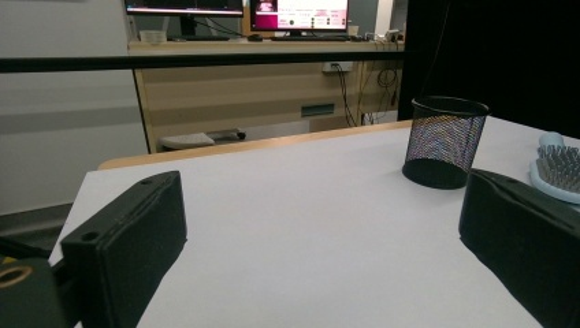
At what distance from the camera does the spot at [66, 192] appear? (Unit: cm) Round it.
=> The spot at [66, 192] lies at roughly 130 cm from the camera.
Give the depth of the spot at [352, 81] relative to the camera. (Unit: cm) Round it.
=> The spot at [352, 81] appears at a camera distance of 170 cm.
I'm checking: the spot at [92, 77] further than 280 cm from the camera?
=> no
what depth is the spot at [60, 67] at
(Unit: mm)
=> The distance between the lens and the spot at [60, 67] is 897 mm.
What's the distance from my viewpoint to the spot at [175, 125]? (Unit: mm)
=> The range from the camera to the spot at [175, 125] is 1427 mm.
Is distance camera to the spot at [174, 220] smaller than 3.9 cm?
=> no
